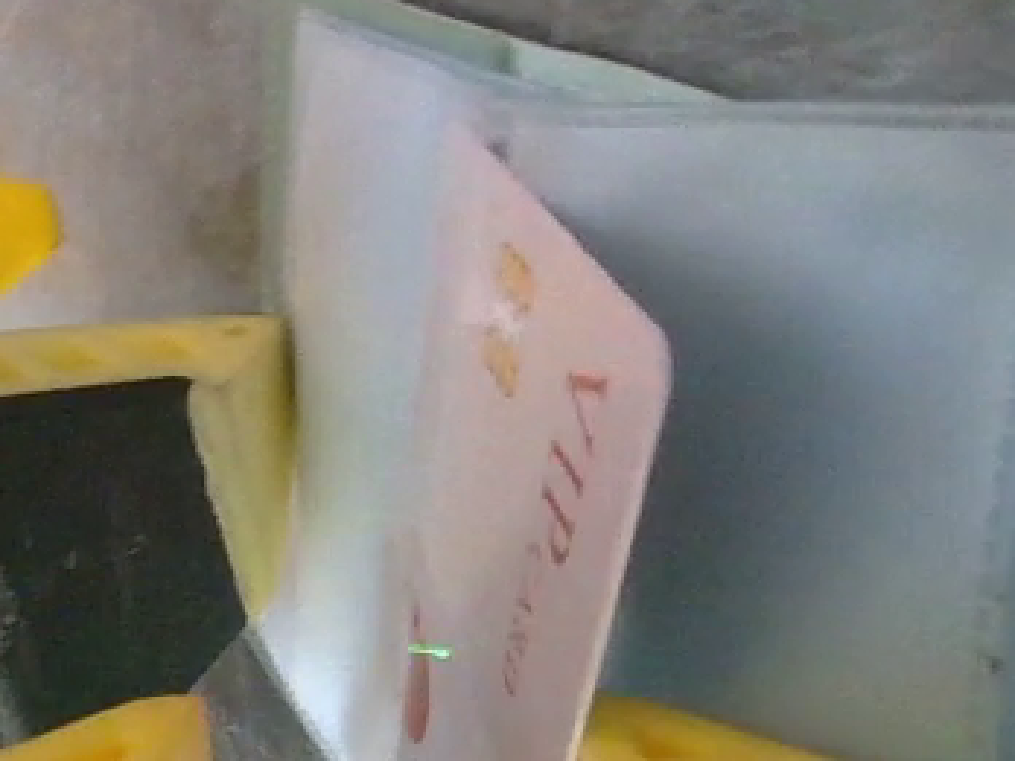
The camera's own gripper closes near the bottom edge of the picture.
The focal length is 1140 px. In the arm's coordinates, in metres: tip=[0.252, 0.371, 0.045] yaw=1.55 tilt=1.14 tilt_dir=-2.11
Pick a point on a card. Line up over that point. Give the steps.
Card: pixel (535, 500)
Going straight down, the gripper lands at: (476, 724)
Gap right in the picture ≈ 0.010 m
Gap up in the picture ≈ 0.021 m
Picture right, in the arm's axes = (cos(yaw), sin(yaw)) = (cos(1.55), sin(1.55)) = (0.021, 1.000)
Picture up, in the arm's axes = (-sin(yaw), cos(yaw)) = (-1.000, 0.021)
Move = gap right * picture right + gap up * picture up = 0.010 * (0.021, 1.000) + 0.021 * (-1.000, 0.021) = (-0.021, 0.010) m
Goal = tip + move = (0.252, 0.371) + (-0.021, 0.010) = (0.231, 0.381) m
Distance to move = sqrt((-0.021)^2 + 0.010^2) = 0.023 m
Lined up before the move (within 0.02 m)? 0.023 >= 0.02, so no
